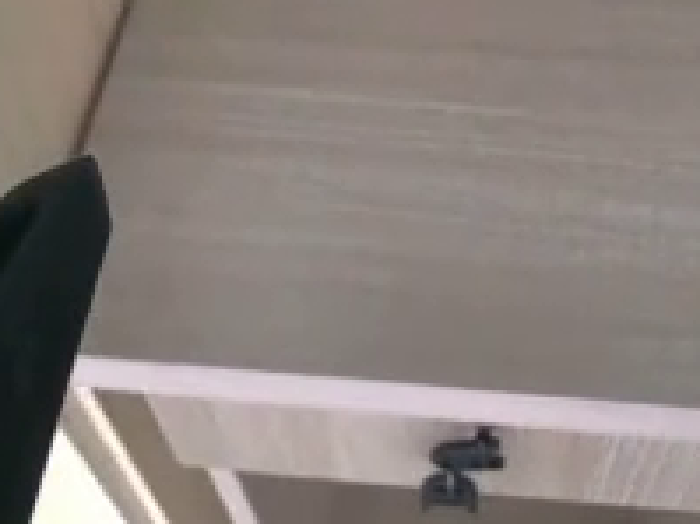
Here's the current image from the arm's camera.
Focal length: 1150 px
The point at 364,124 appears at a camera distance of 46.6 cm.
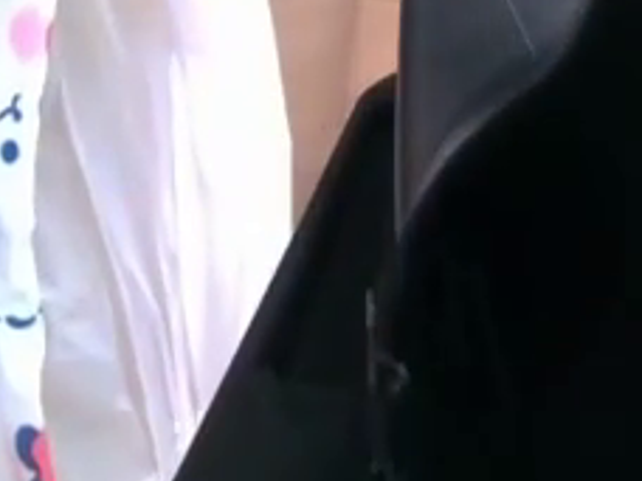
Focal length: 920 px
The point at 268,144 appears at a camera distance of 43.9 cm.
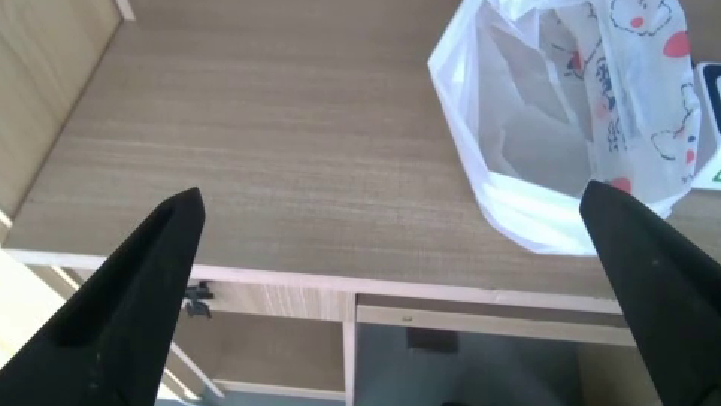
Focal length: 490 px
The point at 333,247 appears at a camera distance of 42.3 cm.
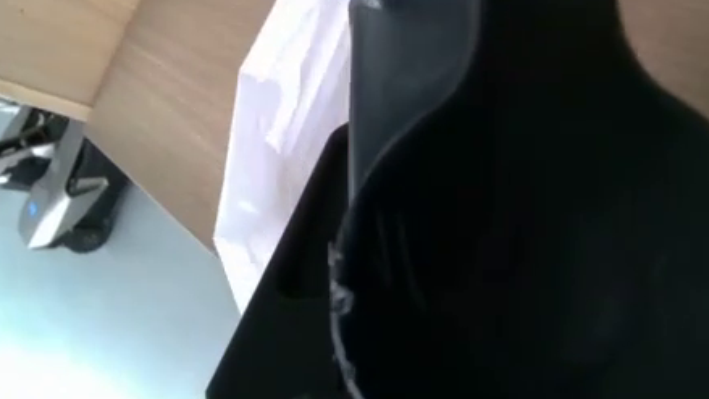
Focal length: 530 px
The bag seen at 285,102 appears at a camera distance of 38.1 cm.
